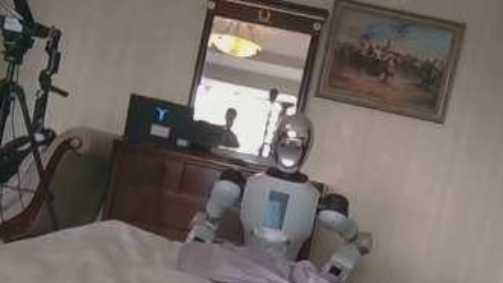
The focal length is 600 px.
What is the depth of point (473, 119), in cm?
362.7
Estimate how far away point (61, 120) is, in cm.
373.1
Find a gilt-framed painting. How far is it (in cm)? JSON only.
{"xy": [389, 60], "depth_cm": 361.8}
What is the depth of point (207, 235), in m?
2.317
